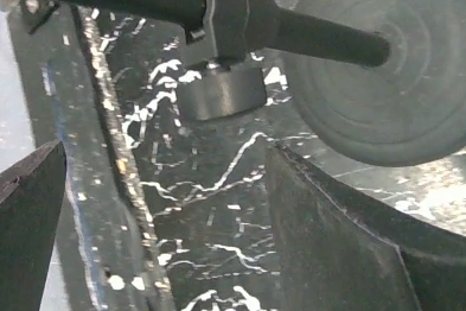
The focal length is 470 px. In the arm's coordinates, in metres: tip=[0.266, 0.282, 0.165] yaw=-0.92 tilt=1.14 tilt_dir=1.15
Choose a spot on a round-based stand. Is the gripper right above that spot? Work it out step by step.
Round-based stand: pixel (409, 110)
Where the gripper would land: (355, 141)
Gap right in the picture ≈ 0.029 m
Gap up in the picture ≈ 0.015 m
Picture right, in the arm's axes = (cos(yaw), sin(yaw)) = (cos(-0.92), sin(-0.92)) = (0.606, -0.796)
Picture up, in the arm's axes = (-sin(yaw), cos(yaw)) = (0.796, 0.606)
Move = gap right · picture right + gap up · picture up = 0.029 · (0.606, -0.796) + 0.015 · (0.796, 0.606) = (0.030, -0.014) m
Goal = tip + move = (0.266, 0.282) + (0.030, -0.014) = (0.296, 0.268) m
Distance to move = √(0.030² + (-0.014)²) = 0.033 m
Lined up (within 0.02 m)? 0.033 ≥ 0.02, so no
